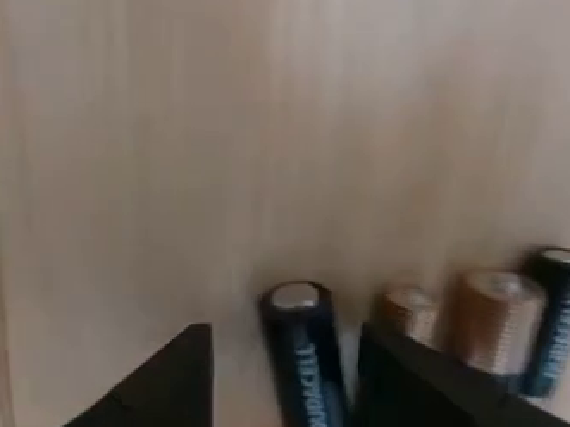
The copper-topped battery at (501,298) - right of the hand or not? yes
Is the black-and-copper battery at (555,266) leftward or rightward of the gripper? right
